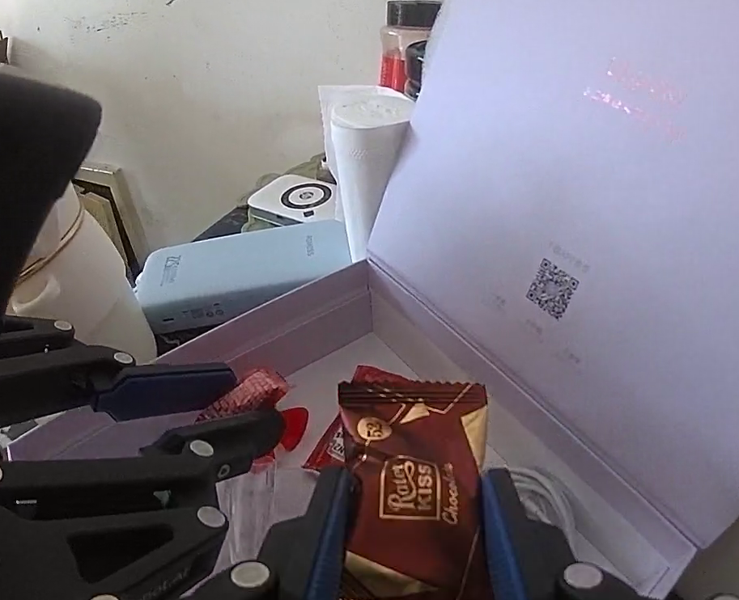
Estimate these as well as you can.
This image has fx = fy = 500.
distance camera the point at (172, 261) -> Approximately 339 millimetres.
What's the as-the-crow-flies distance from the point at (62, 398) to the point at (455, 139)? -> Best guess: 191 millimetres.
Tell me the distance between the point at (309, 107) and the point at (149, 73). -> My estimate is 285 millimetres.
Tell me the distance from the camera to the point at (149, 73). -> It's 591 millimetres away.
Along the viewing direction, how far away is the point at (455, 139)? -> Maybe 221 millimetres.
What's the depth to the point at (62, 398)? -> Depth: 131 millimetres.
